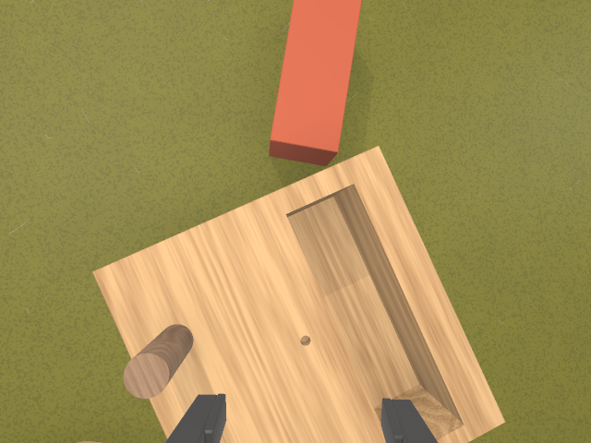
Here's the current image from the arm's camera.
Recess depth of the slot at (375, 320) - 53 mm
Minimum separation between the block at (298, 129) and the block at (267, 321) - 10 mm
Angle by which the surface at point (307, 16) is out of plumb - 90°
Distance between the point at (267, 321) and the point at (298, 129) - 113 mm
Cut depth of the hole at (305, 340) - 7 mm
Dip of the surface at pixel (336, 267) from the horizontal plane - 0°
